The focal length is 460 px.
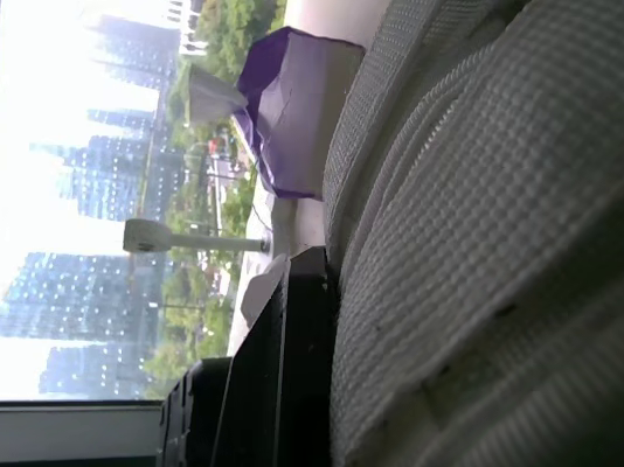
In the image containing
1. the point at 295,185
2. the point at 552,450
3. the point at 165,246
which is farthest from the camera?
the point at 165,246

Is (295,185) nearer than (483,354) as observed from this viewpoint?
No

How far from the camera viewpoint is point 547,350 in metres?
0.065

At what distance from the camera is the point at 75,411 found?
3.180 feet

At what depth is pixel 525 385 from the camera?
6.5 cm

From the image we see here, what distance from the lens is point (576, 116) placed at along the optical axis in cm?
6.5

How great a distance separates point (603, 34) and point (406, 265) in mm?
44

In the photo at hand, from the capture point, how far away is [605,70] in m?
0.063

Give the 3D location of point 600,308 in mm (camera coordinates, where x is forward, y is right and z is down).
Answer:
(62, 39, 10)

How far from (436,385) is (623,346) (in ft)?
0.085

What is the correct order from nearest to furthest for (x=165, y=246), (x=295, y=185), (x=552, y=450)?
1. (x=552, y=450)
2. (x=295, y=185)
3. (x=165, y=246)

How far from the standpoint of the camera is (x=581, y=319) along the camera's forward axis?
0.063 metres

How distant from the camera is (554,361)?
2.51 inches

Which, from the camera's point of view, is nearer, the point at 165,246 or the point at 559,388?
the point at 559,388

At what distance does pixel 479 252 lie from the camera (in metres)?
0.071

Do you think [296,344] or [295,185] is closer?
[296,344]

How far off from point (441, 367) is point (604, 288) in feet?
0.083

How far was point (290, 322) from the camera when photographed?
0.242 feet

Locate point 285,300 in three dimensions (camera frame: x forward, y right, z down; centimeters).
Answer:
(7.8, -0.4, 1.1)

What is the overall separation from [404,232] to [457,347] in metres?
0.019

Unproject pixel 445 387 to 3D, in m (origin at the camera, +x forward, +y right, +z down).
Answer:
(0.071, 0.021, 0.024)
